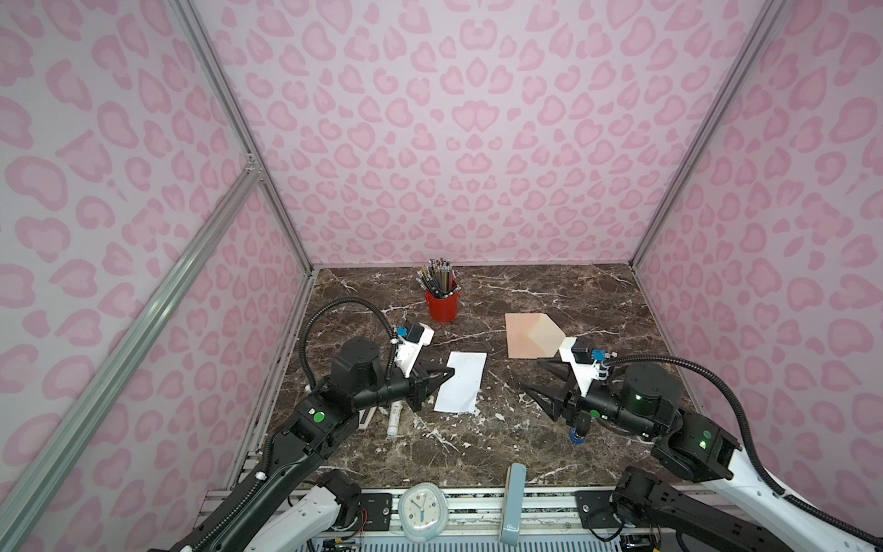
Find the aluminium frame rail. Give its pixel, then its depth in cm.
(469, 512), 75.9 cm
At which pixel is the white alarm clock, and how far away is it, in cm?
(423, 508), 72.8 cm
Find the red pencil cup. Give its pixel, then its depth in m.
(442, 313), 1.079 m
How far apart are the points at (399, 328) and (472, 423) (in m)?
0.428
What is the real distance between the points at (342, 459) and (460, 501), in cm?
29.5
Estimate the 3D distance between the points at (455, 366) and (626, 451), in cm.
50.9
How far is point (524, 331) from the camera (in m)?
1.055
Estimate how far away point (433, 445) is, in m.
0.842
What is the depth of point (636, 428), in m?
0.514
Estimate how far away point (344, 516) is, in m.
0.653
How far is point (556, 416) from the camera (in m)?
0.572
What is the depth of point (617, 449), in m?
0.834
